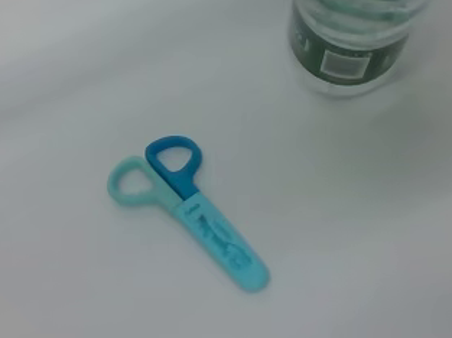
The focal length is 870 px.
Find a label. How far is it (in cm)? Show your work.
Location: (335, 64)
Edges: (290, 39), (392, 65)
Size in the image = sqrt((392 - 290)**2 + (65 - 39)**2) = 105 px
True size ~ 5.3 cm
Distance = focal length * true size / size in the image = 870 * 5.3 / 105 = 43.9 cm
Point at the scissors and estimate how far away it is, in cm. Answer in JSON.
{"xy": [172, 191], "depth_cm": 44.3}
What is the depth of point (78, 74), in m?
0.559
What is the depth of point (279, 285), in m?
0.388
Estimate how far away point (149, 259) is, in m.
0.422
